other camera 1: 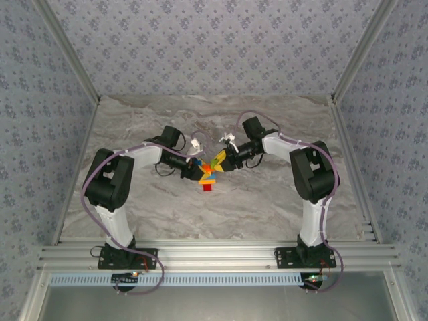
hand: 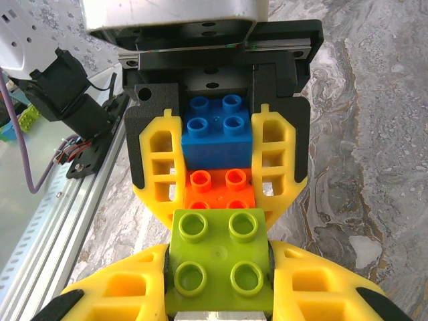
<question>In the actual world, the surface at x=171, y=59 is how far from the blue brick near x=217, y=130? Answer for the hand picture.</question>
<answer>3.7 centimetres.</answer>
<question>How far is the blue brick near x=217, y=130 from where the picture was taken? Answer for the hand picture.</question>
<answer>11.8 centimetres.</answer>
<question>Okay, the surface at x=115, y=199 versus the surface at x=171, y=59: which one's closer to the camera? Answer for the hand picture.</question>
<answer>The surface at x=171, y=59.</answer>
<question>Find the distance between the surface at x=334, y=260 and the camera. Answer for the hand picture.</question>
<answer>17.3 centimetres.</answer>
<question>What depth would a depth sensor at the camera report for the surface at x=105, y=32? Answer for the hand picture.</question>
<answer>6.3 centimetres.</answer>
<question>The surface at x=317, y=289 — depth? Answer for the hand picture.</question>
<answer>6.1 centimetres.</answer>
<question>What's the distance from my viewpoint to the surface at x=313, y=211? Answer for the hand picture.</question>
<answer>20.0 centimetres.</answer>
